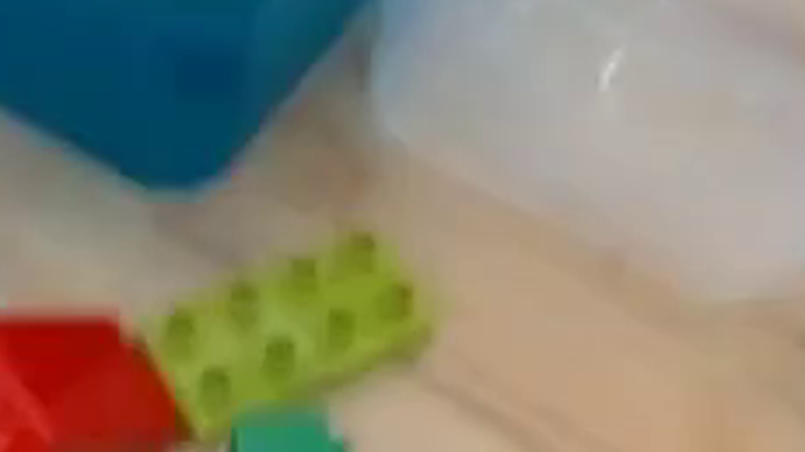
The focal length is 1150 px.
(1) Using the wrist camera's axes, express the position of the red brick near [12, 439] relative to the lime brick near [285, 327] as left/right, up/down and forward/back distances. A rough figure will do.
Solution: 49 millimeters left, then 24 millimeters down, then 46 millimeters back
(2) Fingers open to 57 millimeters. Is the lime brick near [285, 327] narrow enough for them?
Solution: yep
